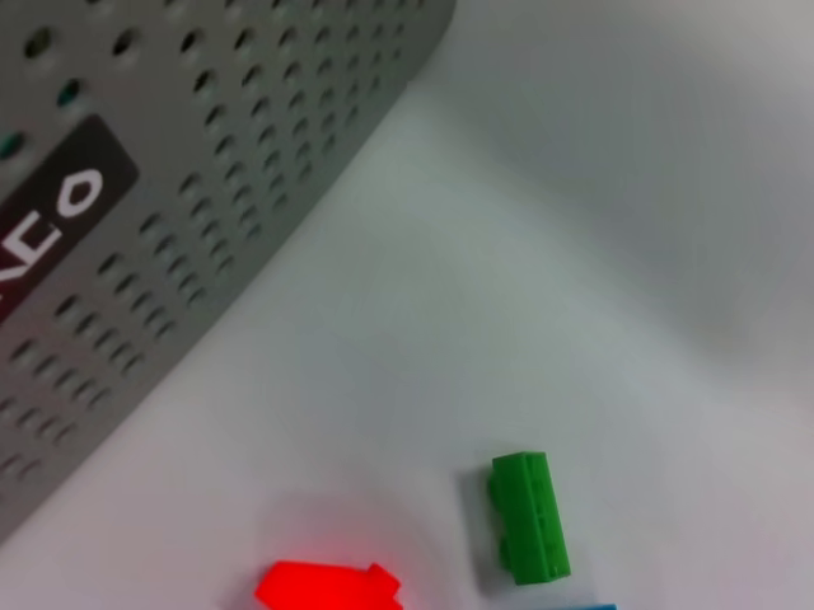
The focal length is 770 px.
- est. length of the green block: 3.1 centimeters.
